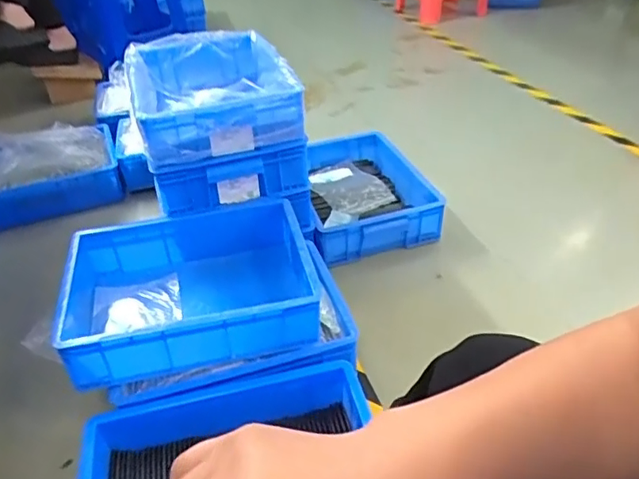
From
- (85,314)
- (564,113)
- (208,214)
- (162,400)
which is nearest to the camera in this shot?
(162,400)

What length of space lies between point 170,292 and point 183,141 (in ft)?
0.941

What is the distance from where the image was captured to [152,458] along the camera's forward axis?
886mm

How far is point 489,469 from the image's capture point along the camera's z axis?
0.282m

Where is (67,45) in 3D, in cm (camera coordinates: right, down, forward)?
(-109.5, -84.3, 243.8)

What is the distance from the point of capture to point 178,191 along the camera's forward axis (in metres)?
1.107

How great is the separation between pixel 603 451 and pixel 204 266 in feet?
3.085

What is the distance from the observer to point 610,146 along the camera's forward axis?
185.9 centimetres

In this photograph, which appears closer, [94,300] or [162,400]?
[162,400]

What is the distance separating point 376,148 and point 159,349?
98.9cm

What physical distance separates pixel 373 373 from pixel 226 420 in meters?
0.350

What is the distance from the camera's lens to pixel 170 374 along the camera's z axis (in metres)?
0.909

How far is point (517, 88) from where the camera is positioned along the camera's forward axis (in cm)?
243.0

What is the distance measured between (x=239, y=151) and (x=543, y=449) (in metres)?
0.891

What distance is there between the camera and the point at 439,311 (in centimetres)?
120.2

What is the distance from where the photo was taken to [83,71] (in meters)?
2.576

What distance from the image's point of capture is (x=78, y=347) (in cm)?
83.9

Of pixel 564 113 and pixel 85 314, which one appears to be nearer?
pixel 85 314

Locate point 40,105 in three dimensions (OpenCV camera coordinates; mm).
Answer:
(-1153, -553, 2318)

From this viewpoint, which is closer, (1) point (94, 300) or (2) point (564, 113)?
(1) point (94, 300)

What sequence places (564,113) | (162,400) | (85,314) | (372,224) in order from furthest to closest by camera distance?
1. (564,113)
2. (372,224)
3. (85,314)
4. (162,400)

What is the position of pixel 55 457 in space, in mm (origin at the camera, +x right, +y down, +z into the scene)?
(-429, 353, 909)

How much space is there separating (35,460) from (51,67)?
209.8 centimetres
